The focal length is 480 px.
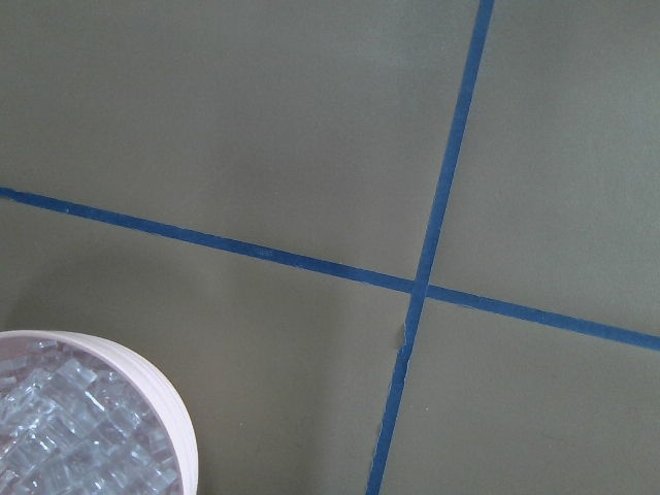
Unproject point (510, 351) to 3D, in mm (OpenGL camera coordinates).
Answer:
(134, -78, -356)

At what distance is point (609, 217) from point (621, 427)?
0.155 metres

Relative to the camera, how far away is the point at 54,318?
0.391 meters

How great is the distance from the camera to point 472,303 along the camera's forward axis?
358mm

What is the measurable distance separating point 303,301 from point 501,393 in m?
0.164

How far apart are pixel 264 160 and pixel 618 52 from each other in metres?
0.274

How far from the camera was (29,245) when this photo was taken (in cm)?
39.2

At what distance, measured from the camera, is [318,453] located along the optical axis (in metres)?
0.370

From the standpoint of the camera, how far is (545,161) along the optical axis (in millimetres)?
352

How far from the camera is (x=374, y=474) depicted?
0.366 metres

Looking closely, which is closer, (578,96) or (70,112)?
(578,96)

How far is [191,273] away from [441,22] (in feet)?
0.897

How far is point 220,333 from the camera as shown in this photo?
1.237ft

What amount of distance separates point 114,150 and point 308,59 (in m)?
0.172

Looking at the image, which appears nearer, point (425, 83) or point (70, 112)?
point (425, 83)

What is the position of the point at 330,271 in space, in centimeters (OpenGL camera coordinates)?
(-0.1, -2.0, -36.8)

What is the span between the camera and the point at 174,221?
14.97 inches

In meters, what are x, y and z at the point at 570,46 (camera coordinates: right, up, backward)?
(0.176, 0.147, -0.350)

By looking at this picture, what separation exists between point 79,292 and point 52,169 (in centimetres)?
10.3

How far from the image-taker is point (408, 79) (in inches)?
14.24
